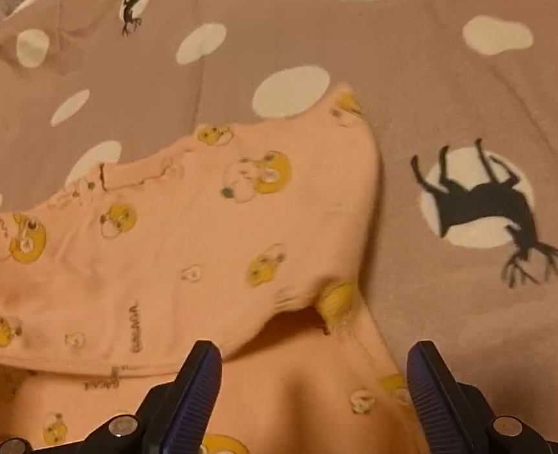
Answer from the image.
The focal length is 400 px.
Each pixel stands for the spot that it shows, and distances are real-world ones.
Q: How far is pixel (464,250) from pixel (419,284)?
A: 3.1 cm
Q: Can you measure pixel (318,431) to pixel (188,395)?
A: 9.4 cm
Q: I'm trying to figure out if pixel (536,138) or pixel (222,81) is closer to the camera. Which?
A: Pixel (536,138)
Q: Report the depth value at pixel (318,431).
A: 16.0 cm
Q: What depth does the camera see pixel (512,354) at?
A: 15.1 cm
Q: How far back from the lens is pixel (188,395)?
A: 9.0 cm
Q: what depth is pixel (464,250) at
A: 18.9 cm
